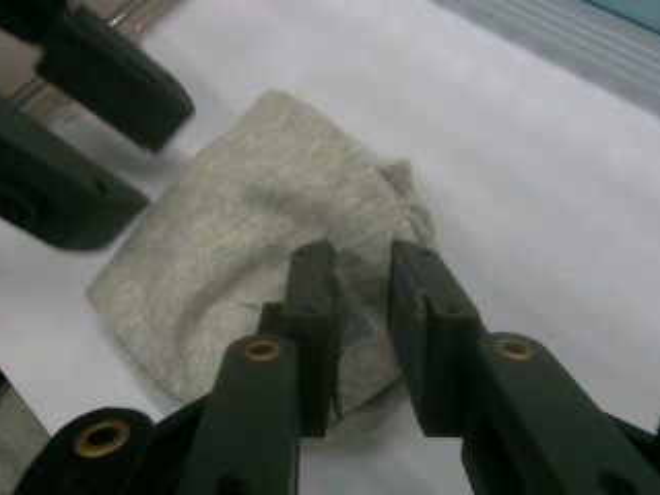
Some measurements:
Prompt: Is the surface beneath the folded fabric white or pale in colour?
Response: Yes, the fabric rests on a pale, whitish surface.

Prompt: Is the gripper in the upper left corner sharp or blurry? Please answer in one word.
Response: Blurry

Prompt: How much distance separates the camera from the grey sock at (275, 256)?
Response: 0.097 meters.

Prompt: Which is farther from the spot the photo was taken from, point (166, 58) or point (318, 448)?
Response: Point (166, 58).

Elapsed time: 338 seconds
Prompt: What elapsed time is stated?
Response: The stated elapsed time is 338 seconds.

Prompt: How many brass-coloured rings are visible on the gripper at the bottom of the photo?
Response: Three rings

